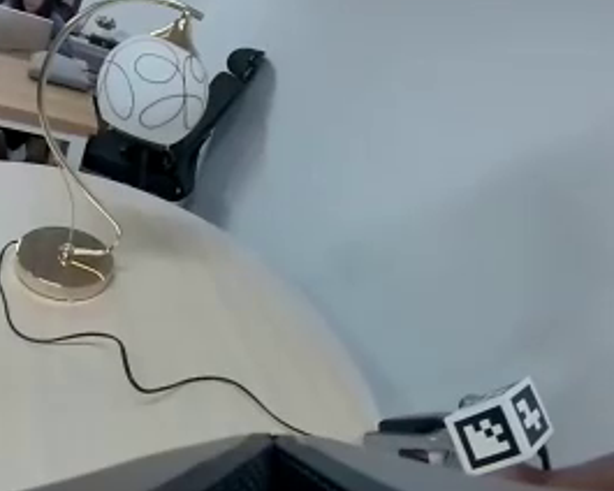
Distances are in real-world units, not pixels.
Estimate the distance that separates the spot at pixel column 221, row 188 and the spot at pixel column 337, row 390. Answer in a sentence. The distance of the spot at pixel column 221, row 188 from the spot at pixel column 337, row 390 is about 1.354 metres.
Is the spot at pixel column 337, row 390 nearer than 0.3 metres to the camera or not? Nope
depth from camera for the spot at pixel column 156, row 438
Answer in a sentence. By my estimate, the spot at pixel column 156, row 438 is 0.331 metres from the camera.
Does the spot at pixel column 221, row 188 fall at a range of less than 1 metre from the camera? Nope
